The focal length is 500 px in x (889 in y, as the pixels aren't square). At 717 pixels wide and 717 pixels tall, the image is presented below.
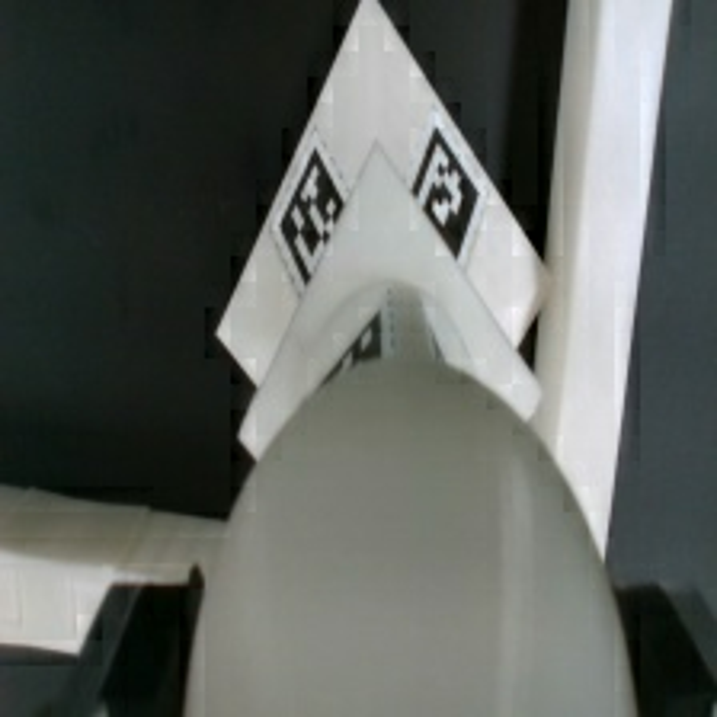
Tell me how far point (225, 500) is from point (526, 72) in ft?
0.492

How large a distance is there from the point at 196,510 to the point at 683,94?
0.206 metres

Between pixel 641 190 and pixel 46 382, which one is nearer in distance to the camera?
pixel 641 190

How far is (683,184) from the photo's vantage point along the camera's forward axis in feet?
0.610

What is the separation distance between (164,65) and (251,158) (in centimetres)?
3.6

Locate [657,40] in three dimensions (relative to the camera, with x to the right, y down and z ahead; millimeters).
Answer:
(87, -52, 150)

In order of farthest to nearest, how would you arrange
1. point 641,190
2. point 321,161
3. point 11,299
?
point 11,299, point 321,161, point 641,190

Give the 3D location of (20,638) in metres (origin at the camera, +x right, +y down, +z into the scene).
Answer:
(-0.128, 0.060, 0.188)

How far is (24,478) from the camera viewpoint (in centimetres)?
21.0

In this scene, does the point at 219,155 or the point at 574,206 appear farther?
the point at 219,155

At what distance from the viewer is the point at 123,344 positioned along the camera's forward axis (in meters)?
0.201

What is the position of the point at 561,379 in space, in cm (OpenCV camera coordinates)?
(6.5, 0.5, 16.6)

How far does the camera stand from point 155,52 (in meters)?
0.186

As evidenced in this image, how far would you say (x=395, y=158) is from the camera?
17.4cm

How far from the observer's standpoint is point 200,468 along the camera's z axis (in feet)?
0.681

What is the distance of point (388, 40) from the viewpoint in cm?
17.3

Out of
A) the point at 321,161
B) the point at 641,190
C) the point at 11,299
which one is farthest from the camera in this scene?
the point at 11,299

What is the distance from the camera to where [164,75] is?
0.613 ft

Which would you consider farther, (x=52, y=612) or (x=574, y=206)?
(x=52, y=612)

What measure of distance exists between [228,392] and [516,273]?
0.113m

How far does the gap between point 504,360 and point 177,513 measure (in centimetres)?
14.2

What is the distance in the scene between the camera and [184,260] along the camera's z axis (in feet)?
0.643
